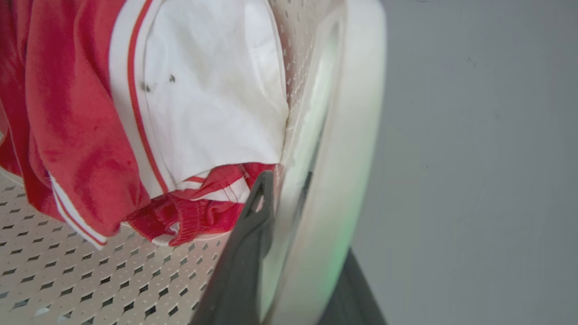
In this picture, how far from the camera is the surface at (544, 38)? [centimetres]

Depth: 41.5 cm.

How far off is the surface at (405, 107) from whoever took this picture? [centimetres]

It's 41.2 cm away.

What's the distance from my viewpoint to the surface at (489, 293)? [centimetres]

Roughly 37.1 cm from the viewpoint.

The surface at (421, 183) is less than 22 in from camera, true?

yes

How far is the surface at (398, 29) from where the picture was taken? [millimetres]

Estimated at 411 mm.

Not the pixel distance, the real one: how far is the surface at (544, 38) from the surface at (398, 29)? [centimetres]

I'd say 24.4 cm.

